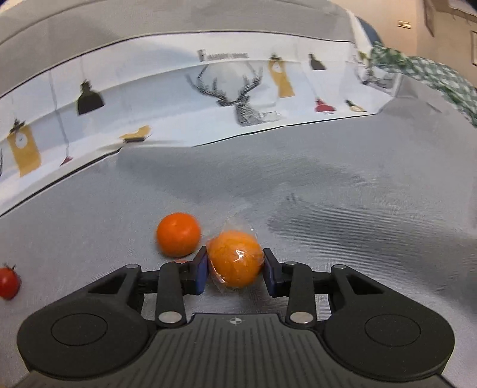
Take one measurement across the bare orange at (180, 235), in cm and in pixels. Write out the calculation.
Actual size ~ 3.6 cm
Edges: (156, 235), (201, 235)
Size in pixels = 201 - 156 = 45 px
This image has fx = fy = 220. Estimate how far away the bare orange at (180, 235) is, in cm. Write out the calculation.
Depth = focal length * actual size / size in pixels = 220 * 3.6 / 45 = 17.6 cm
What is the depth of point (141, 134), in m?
0.303
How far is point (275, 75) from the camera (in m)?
0.475
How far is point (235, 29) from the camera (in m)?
0.402
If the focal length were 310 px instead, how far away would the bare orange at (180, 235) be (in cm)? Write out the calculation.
Depth = focal length * actual size / size in pixels = 310 * 3.6 / 45 = 24.8 cm
